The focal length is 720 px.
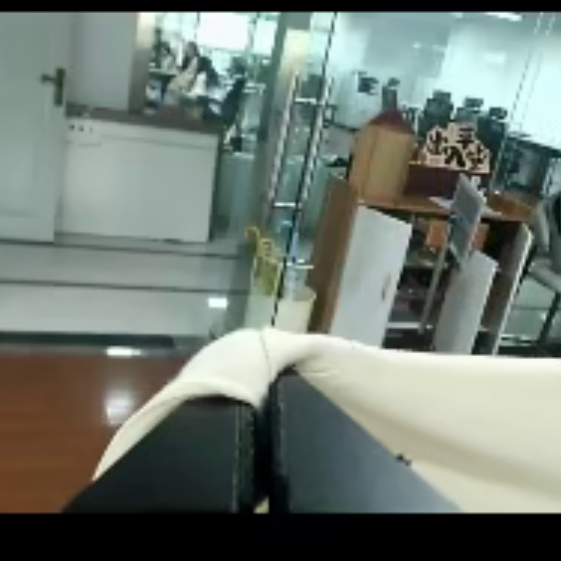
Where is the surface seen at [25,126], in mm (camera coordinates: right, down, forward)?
(-1149, -693, 3205)

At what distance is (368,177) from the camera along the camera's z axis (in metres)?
2.89

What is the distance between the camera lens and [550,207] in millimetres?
3124

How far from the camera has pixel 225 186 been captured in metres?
3.49

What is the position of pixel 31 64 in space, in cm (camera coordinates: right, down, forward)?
(-109.3, -95.1, 312.0)

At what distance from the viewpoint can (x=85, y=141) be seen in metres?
3.35

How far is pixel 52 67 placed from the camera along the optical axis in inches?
124.11

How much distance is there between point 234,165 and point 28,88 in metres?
0.99

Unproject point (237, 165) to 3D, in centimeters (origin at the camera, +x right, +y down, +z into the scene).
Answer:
(-20.9, -55.6, 346.1)

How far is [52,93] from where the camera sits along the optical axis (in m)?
3.19

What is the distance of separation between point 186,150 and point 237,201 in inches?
13.80

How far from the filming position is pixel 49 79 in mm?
3163

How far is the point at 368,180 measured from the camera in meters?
2.89

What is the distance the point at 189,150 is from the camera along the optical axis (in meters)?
3.50
